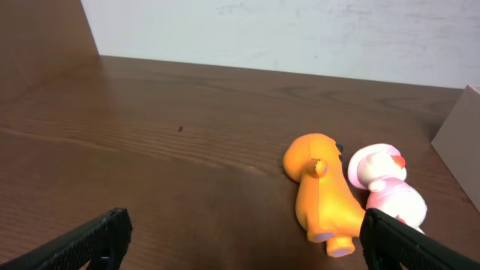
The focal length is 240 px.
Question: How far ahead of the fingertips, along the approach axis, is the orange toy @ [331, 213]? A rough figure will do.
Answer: Close to 0.10 metres.

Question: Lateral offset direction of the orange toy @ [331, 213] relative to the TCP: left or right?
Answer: Right, no doubt.

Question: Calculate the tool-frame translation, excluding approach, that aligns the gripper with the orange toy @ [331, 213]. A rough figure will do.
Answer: Move 0.08 metres to the right and 0.09 metres down.

